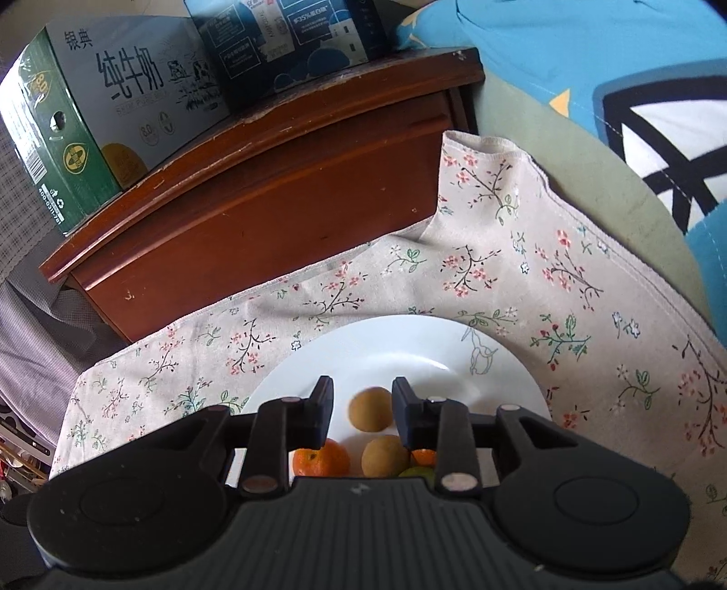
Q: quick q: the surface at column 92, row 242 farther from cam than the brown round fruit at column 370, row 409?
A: yes
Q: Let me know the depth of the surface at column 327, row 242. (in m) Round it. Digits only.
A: 0.32
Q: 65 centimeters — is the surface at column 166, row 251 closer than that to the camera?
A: yes
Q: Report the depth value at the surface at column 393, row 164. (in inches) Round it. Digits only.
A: 11
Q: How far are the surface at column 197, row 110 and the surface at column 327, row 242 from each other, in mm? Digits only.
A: 284
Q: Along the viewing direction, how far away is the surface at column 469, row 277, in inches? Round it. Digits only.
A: 10
